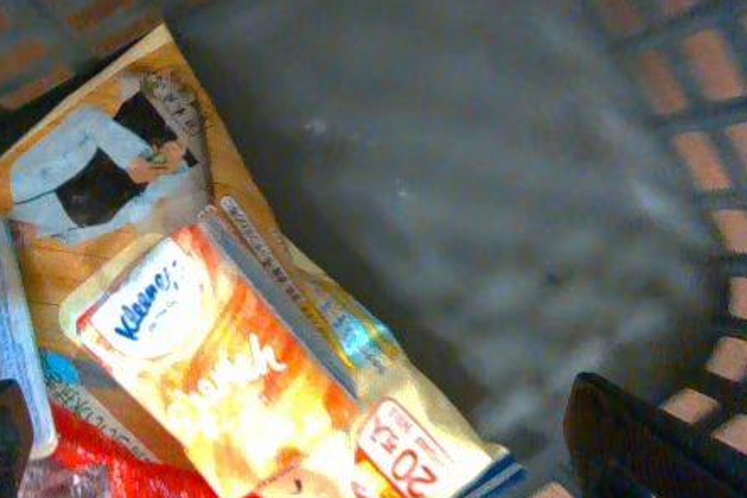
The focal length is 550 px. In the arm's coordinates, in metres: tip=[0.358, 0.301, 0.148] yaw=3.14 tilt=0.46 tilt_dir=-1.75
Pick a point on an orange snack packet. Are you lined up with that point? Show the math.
Orange snack packet: pixel (267, 357)
Going straight down, the gripper lands at: (279, 330)
Error right in the image ≈ -0.003 m
Error up in the image ≈ -0.007 m
Image right, in the arm's axes = (cos(yaw), sin(yaw)) = (cos(3.14), sin(3.14)) = (-1.000, 0.002)
Image up, in the arm's axes = (-sin(yaw), cos(yaw)) = (-0.002, -1.000)
Move = error right · image right + error up · image up = -0.003 · (-1.000, 0.002) + (-0.007) · (-0.002, -1.000) = (0.003, 0.007) m
New position = tip + move = (0.358, 0.301) + (0.003, 0.007) = (0.361, 0.308) m
Length of the move = √(0.003² + 0.007²) = 0.008 m
Lined up (within 0.02 m)? 0.008 < 0.02, so yes
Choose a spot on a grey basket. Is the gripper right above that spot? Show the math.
Grey basket: pixel (746, 110)
Going straight down, the gripper lands at: (279, 330)
Error right in the image ≈ 0.161 m
Error up in the image ≈ 0.070 m
Image right, in the arm's axes = (cos(yaw), sin(yaw)) = (cos(3.14), sin(3.14)) = (-1.000, 0.002)
Image up, in the arm's axes = (-sin(yaw), cos(yaw)) = (-0.002, -1.000)
Move = error right · image right + error up · image up = 0.161 · (-1.000, 0.002) + 0.070 · (-0.002, -1.000) = (-0.161, -0.070) m
New position = tip + move = (0.358, 0.301) + (-0.161, -0.070) = (0.197, 0.231) m
Length of the move = √((-0.161)² + (-0.070)²) = 0.176 m
Lined up (within 0.02 m)? 0.176 ≥ 0.02, so no
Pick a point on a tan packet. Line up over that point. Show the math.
Tan packet: pixel (108, 146)
Going straight down, the gripper lands at: (279, 330)
Error right in the image ≈ -0.056 m
Error up in the image ≈ 0.056 m
Image right, in the arm's axes = (cos(yaw), sin(yaw)) = (cos(3.14), sin(3.14)) = (-1.000, 0.002)
Image up, in the arm's axes = (-sin(yaw), cos(yaw)) = (-0.002, -1.000)
Move = error right · image right + error up · image up = -0.056 · (-1.000, 0.002) + 0.056 · (-0.002, -1.000) = (0.056, -0.056) m
New position = tip + move = (0.358, 0.301) + (0.056, -0.056) = (0.414, 0.245) m
Length of the move = √(0.056² + (-0.056)²) = 0.079 m
Lined up before moving (within 0.02 m)? 0.079 ≥ 0.02, so no
